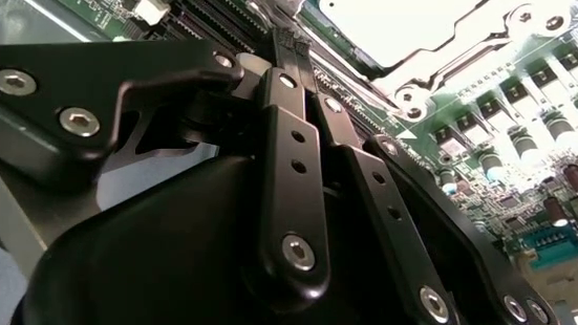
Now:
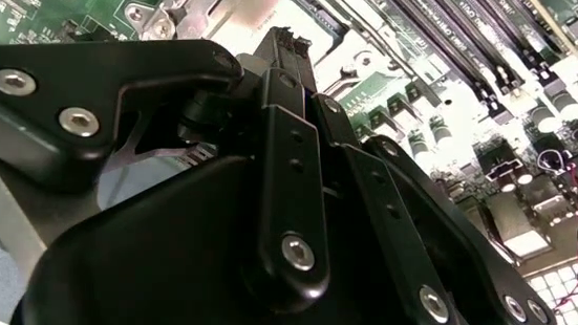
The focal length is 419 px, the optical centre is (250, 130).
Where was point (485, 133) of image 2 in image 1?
out of view
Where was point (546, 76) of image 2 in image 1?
out of view
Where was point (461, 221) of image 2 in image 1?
on the gripper
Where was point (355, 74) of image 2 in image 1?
[504, 35]
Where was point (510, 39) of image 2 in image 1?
out of view
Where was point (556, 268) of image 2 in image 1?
out of view
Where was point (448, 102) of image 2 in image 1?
out of view
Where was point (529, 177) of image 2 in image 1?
out of view
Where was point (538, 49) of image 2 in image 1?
out of view
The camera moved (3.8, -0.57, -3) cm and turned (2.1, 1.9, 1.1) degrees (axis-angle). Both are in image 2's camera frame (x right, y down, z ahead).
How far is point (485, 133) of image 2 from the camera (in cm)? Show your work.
In image 1: out of view, so can't triangulate
Depth by eye ≈ 19.3 cm
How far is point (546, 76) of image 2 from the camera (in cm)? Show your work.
In image 1: out of view, so can't triangulate
Depth by eye ≈ 15.5 cm
